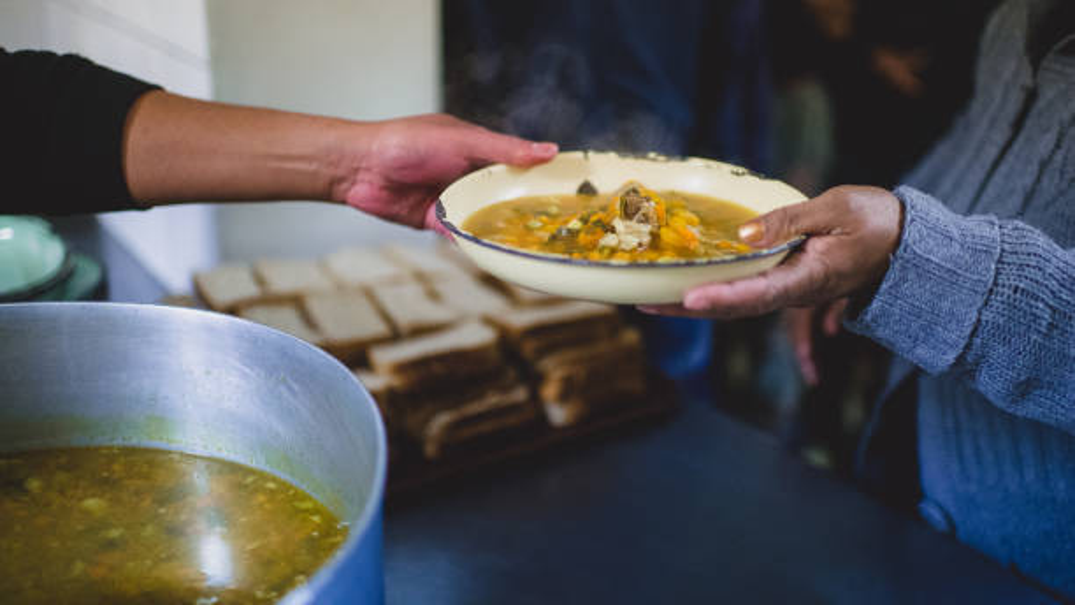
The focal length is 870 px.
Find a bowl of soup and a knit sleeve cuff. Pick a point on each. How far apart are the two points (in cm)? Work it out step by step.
Bowl of soup: pixel (613, 225), depth: about 51.4 cm
Knit sleeve cuff: pixel (931, 284), depth: about 47.6 cm
Difference in the image plane: about 17.5 cm
Depth difference = 51.4 - 47.6 = 3.8 cm
Total distance = sqrt(difference in the image plane^2 + depth difference^2) = sqrt(17.5^2 + 3.8^2) = 17.9 cm
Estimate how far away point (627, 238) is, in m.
0.50
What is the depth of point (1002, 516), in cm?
61.9
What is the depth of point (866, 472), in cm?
73.0
